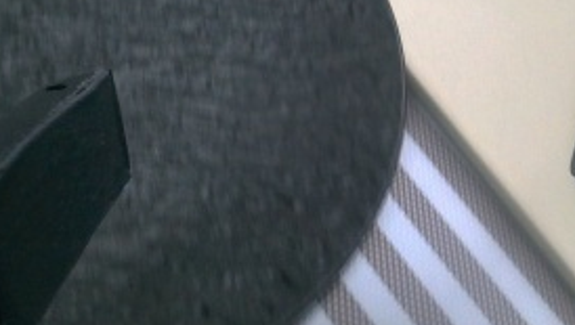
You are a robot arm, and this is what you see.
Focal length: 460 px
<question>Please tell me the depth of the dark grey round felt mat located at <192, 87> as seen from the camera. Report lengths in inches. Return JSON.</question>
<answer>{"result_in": 6.5}</answer>
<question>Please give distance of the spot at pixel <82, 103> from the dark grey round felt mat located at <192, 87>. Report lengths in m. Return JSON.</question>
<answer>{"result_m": 0.091}</answer>
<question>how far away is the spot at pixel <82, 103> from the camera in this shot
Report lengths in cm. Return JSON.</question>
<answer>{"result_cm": 7.5}</answer>
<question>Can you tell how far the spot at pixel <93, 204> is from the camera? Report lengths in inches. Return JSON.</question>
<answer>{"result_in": 3.2}</answer>
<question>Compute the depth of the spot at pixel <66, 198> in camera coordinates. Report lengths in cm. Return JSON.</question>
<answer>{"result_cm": 7.3}</answer>
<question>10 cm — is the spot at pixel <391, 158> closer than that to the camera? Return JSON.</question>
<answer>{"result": false}</answer>
